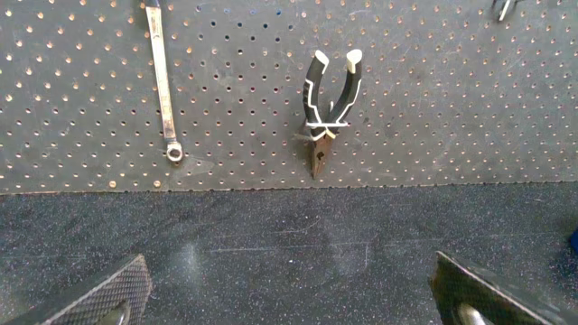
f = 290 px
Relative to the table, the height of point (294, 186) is 0 centimeters.
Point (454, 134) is 8 centimeters above the table.
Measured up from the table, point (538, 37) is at 20 centimeters.
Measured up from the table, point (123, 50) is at 16 centimeters.
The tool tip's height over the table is 15 centimeters.
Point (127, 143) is 6 centimeters above the table.
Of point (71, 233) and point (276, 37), point (276, 37) is higher.
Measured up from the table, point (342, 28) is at 19 centimeters.
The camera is 23 centimeters above the table.
